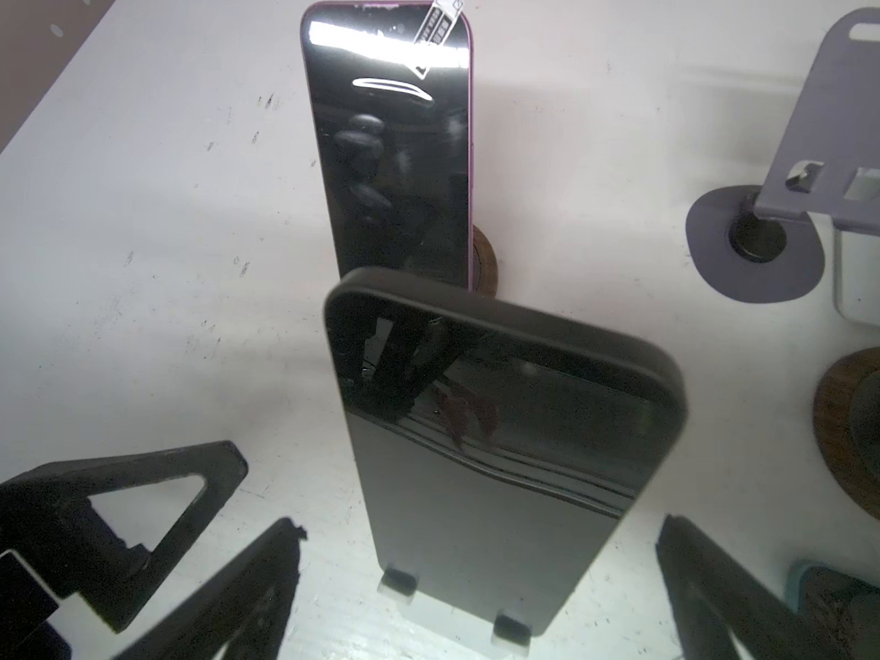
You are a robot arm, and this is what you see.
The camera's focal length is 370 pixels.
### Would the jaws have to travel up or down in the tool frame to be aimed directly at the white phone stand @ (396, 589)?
down

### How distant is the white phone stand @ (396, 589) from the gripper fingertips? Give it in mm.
90 millimetres

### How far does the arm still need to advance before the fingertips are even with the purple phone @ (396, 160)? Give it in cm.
11.8 centimetres

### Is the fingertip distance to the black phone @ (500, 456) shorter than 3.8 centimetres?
yes

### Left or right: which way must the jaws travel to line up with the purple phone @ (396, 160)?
left

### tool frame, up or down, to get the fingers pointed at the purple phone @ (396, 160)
up

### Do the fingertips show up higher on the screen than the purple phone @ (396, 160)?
no

